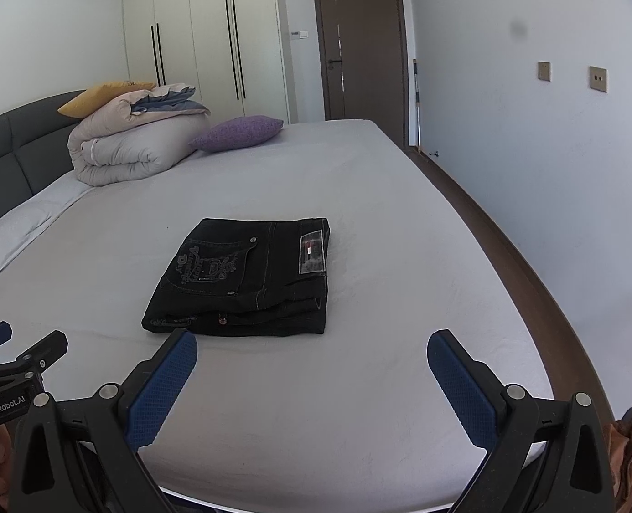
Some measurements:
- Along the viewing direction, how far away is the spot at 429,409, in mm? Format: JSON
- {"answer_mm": 184}
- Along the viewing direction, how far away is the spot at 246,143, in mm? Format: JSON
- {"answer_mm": 1001}
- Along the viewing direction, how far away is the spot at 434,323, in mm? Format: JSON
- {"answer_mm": 257}
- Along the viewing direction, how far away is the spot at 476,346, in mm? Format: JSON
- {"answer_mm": 223}
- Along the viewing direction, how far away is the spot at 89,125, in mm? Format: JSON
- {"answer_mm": 732}
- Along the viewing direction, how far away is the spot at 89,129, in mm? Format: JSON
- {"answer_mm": 741}
